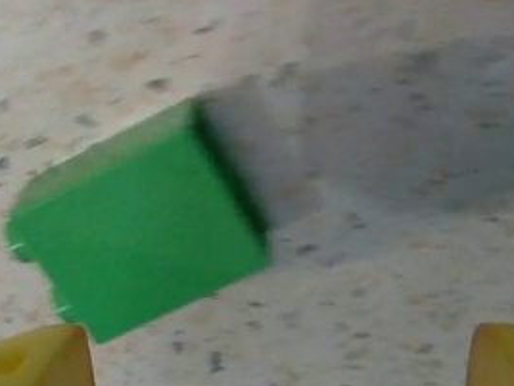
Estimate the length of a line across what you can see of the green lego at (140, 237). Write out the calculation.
Actual size ≈ 3.4 cm
Edge pixels: (94, 145), (176, 308)
Apparent size = sqrt((176 - 94)^2 + (308 - 145)^2) = 182 px
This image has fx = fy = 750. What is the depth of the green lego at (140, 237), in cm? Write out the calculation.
Depth = focal length * actual size / apparent size = 750 * 3.4 / 182 = 14.0 cm
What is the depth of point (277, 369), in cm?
16.4
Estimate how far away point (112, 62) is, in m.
0.140
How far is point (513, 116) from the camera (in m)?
0.146
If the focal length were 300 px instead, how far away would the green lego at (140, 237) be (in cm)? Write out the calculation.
Depth = focal length * actual size / apparent size = 300 * 3.4 / 182 = 5.6 cm
